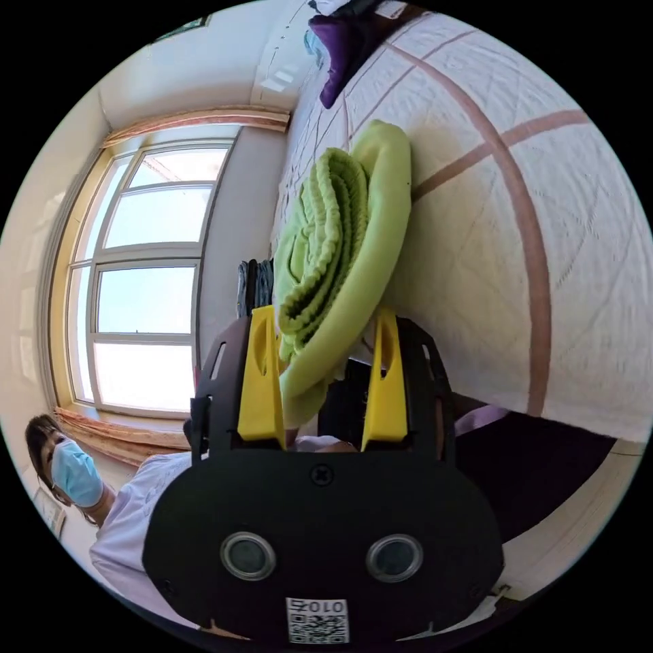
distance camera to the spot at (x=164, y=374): 47.7 inches.
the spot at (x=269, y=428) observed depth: 2.4 inches.
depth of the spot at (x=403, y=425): 2.4 inches.
